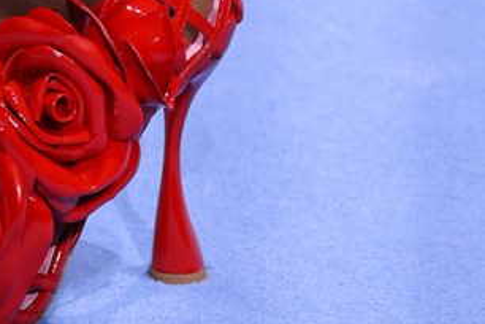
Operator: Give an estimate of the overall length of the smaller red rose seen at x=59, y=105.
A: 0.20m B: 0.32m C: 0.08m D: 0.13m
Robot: C
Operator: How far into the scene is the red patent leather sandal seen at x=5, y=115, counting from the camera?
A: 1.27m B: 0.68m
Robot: A
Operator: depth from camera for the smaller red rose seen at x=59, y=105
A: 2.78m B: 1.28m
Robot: B
